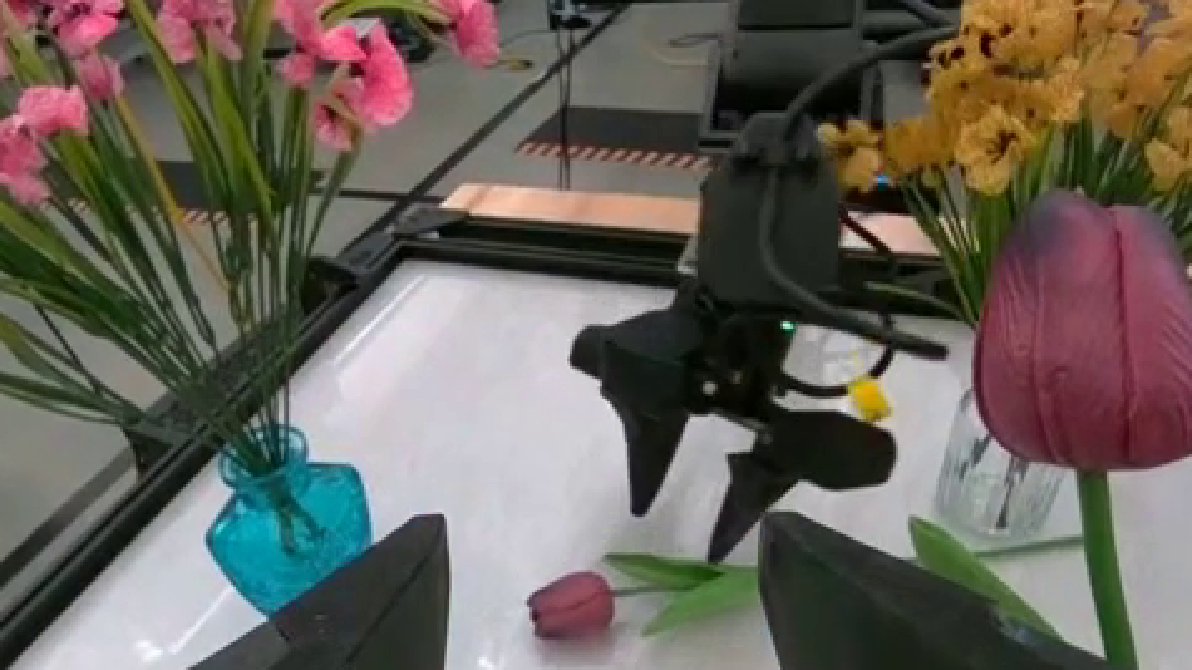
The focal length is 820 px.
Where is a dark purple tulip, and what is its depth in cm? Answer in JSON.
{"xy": [1100, 352], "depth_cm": 12.6}
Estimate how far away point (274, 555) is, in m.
0.436
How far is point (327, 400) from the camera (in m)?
0.667
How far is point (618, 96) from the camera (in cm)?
349.2
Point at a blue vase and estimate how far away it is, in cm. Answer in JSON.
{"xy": [292, 528], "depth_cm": 43.5}
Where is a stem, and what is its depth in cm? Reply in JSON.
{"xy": [1087, 478], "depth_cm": 13.9}
